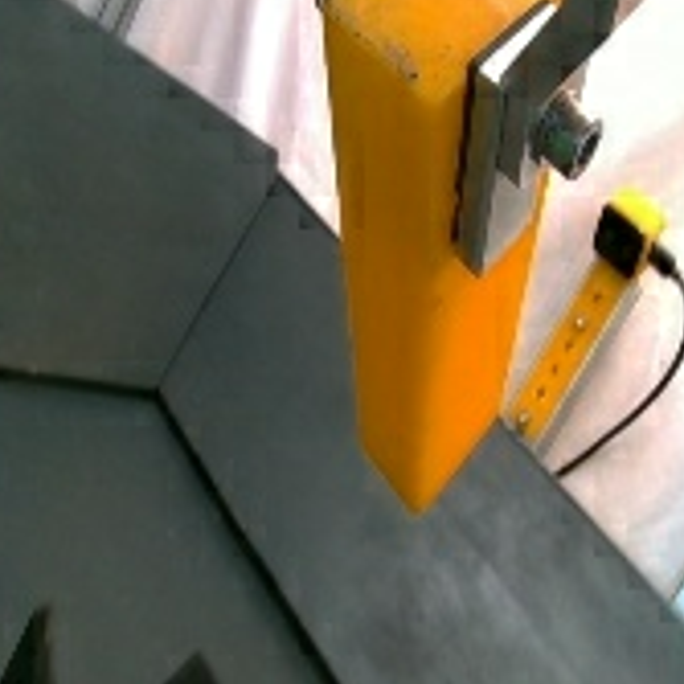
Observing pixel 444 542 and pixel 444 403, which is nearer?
pixel 444 403

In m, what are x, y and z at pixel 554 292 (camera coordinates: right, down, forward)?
(0.200, -0.035, 0.588)

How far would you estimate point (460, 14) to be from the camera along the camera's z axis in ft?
0.394

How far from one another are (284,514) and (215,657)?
108 millimetres

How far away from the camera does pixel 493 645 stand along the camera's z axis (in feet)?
1.386

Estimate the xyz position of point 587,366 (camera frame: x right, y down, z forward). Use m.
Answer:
(0.216, 0.016, 0.551)

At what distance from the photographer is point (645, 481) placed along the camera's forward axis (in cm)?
53.8

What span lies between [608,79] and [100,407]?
1.654ft

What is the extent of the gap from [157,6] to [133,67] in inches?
18.94

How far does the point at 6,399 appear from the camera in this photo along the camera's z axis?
41.4 centimetres

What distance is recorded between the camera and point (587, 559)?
454mm

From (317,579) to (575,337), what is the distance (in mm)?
271

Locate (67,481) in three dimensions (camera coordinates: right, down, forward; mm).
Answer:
(-165, 62, 399)

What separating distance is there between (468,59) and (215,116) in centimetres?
50.2

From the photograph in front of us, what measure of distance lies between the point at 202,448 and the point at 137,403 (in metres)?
0.060

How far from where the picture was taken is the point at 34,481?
0.381m

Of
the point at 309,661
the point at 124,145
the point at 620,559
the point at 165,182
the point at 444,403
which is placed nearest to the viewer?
the point at 444,403

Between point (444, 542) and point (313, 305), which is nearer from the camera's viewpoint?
point (444, 542)

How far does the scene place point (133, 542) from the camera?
0.398 m

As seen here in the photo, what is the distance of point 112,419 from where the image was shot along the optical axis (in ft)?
1.553

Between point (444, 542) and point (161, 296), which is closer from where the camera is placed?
point (444, 542)

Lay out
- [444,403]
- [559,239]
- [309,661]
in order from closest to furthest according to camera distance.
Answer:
[444,403], [309,661], [559,239]

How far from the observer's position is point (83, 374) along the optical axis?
469 mm
